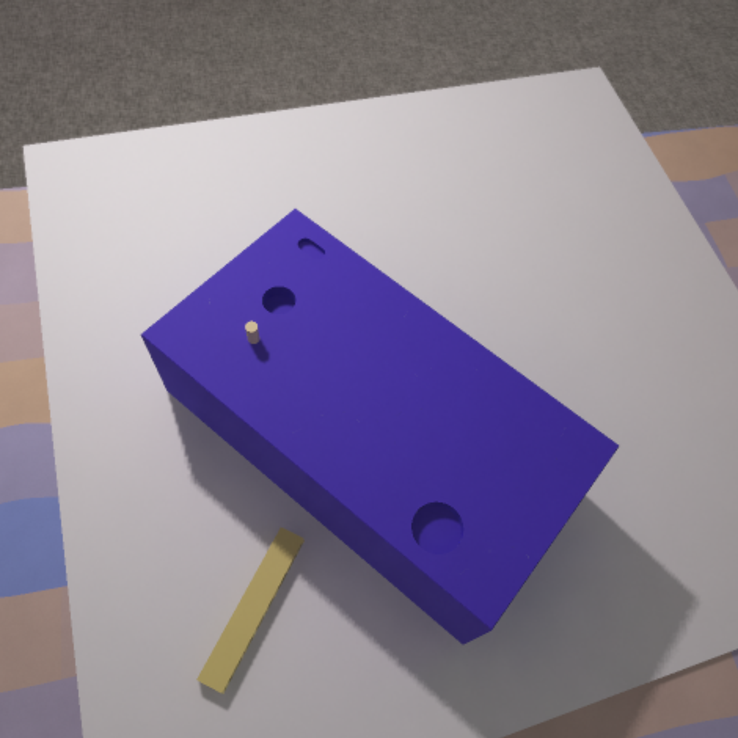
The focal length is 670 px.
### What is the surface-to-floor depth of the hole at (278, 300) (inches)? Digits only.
0.3

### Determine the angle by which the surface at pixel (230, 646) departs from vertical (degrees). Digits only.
90

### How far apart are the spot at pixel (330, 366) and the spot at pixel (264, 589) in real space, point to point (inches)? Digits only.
4.7

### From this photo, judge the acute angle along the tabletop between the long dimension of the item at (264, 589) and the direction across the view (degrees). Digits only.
64

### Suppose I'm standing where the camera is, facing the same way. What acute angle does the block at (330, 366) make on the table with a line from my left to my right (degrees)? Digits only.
40

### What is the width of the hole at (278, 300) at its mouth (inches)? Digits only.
0.7

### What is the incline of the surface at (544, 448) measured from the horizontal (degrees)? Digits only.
0

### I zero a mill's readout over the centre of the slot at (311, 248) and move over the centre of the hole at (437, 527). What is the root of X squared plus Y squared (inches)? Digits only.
6.6

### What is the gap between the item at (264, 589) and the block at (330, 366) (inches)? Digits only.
0.5

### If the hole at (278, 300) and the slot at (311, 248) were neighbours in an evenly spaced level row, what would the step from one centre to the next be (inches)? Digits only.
1.5

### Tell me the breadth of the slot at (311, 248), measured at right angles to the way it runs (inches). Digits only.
0.3

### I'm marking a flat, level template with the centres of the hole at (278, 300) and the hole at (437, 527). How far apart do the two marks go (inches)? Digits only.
5.7

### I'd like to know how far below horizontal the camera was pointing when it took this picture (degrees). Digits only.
62

